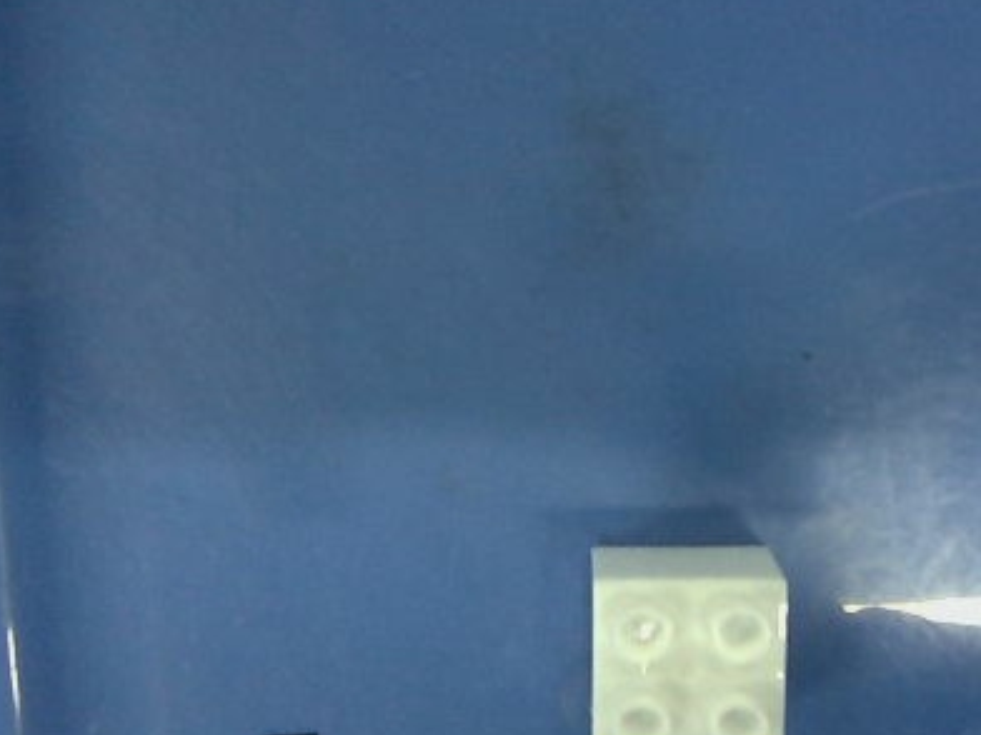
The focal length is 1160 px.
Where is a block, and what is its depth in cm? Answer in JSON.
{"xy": [689, 621], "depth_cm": 19.9}
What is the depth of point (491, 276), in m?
0.211
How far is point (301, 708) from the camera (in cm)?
22.2
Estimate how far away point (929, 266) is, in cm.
21.2
